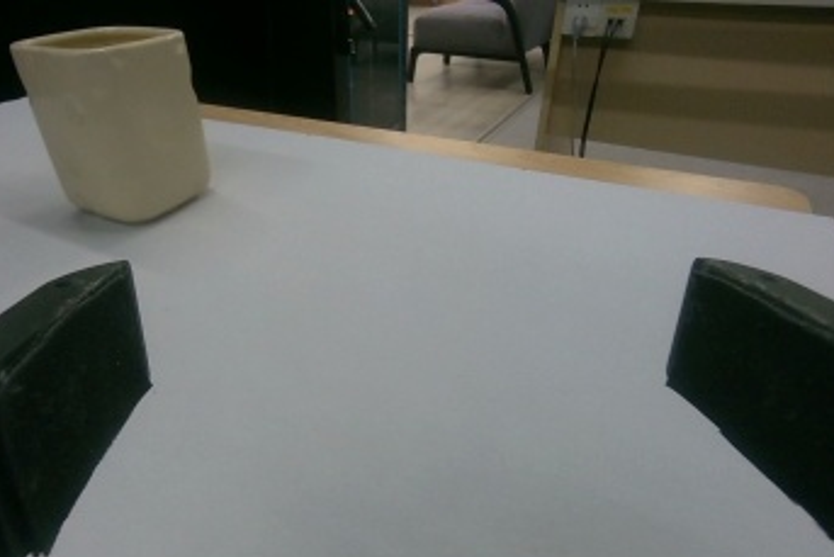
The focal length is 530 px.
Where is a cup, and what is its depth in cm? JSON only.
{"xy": [105, 74], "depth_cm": 29.2}
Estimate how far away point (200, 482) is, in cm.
18.7
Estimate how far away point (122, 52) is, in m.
0.295
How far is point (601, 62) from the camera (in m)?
1.369
